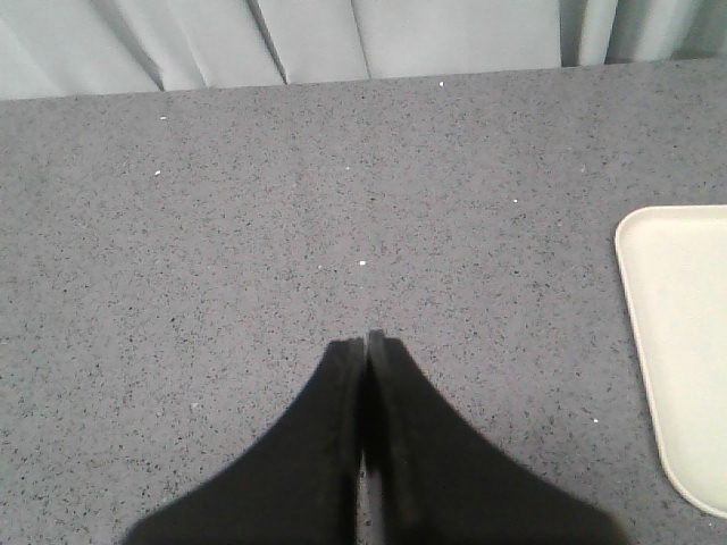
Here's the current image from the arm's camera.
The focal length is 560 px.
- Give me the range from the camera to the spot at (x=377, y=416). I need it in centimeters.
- approximately 9.7 centimeters
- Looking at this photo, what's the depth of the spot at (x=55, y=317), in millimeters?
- approximately 465 millimeters
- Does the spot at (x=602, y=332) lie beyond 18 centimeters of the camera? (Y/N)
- Y
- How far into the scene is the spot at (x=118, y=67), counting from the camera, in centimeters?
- approximately 59.0 centimeters
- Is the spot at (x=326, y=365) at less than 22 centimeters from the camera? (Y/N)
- Y
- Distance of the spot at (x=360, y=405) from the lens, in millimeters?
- approximately 101 millimeters
